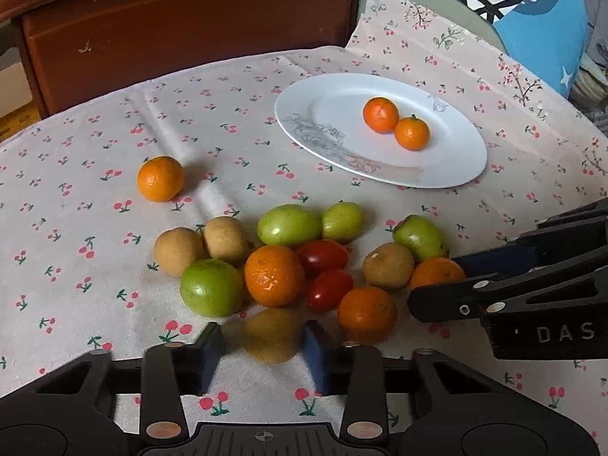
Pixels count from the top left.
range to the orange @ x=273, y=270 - 16.4 centimeters
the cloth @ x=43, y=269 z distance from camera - 19.4 centimeters
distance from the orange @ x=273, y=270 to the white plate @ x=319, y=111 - 20.9 centimeters
